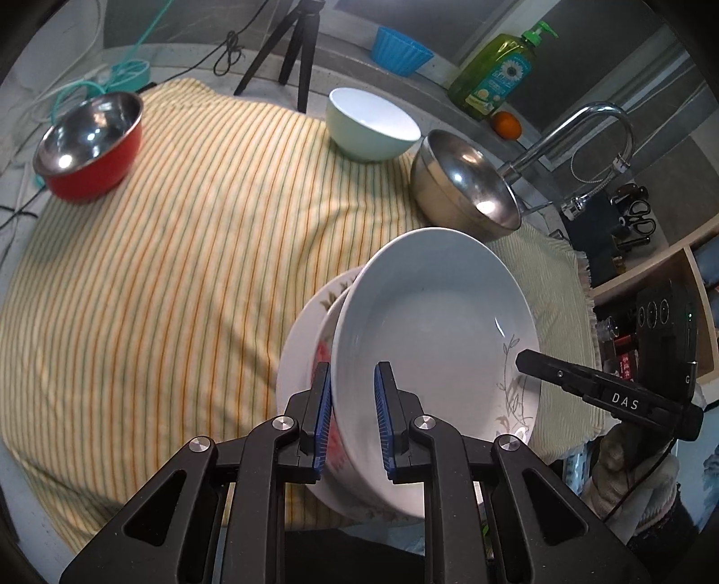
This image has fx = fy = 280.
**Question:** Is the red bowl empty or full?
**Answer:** The red bowl is empty.

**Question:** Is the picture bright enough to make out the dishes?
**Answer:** Yes, the scene is well lit and the dishes are easy to make out.

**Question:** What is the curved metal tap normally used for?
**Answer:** Running water

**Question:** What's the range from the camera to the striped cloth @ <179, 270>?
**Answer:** 16.8 cm, roughly.

